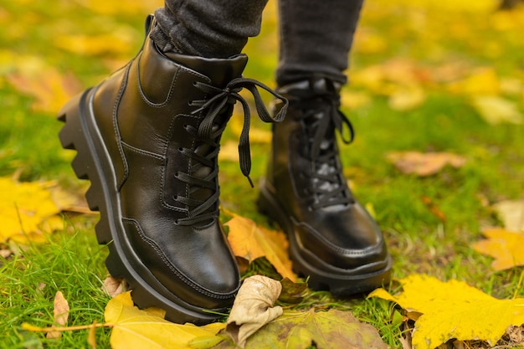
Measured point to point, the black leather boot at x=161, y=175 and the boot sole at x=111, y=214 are 62 mm apart.
